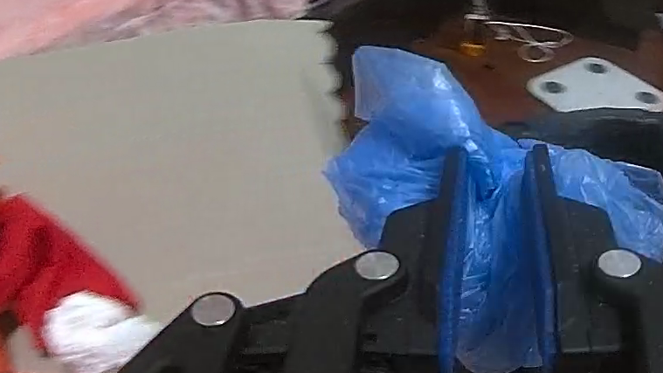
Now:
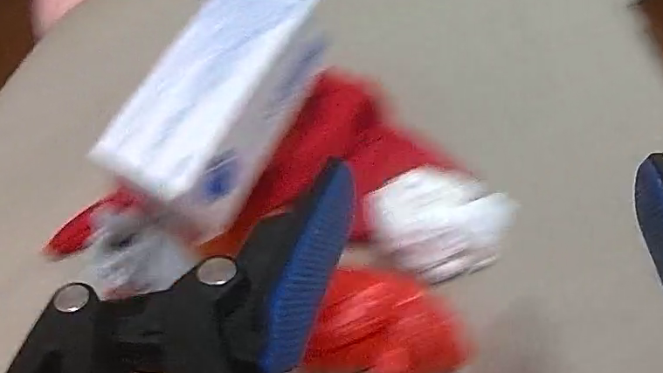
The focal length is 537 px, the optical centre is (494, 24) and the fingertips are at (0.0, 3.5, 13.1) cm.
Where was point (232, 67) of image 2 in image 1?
out of view
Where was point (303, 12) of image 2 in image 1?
out of view
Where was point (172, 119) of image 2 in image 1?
out of view
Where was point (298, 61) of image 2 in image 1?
out of view
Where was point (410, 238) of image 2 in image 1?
[70, 355]
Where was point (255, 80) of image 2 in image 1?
out of view
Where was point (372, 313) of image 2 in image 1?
out of view
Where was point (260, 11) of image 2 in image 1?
out of view
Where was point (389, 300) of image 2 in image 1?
out of view
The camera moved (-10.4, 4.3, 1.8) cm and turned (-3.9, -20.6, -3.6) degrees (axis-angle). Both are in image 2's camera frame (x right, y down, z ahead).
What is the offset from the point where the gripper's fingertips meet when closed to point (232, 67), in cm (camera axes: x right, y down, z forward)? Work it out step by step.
In image 1: out of view, so can't triangulate
Depth ≈ 18.7 cm
Right of the camera ≈ -10.0 cm
Down from the camera ≈ 1.7 cm
Offset = (right, down, depth) − fingertips = (-10.0, 1.7, 18.7) − (0.0, 3.5, 13.1) = (-10.0, -1.8, 5.6) cm
Would closing now pinch that exact spot? no
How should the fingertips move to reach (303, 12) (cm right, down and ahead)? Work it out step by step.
In image 1: out of view, so can't triangulate
Depth ≈ 21.1 cm
Right of the camera ≈ -7.9 cm
Down from the camera ≈ -0.5 cm
Offset = (right, down, depth) − fingertips = (-7.9, -0.5, 21.1) − (0.0, 3.5, 13.1) = (-7.9, -4.0, 8.0) cm
Would closing now pinch that exact spot? no
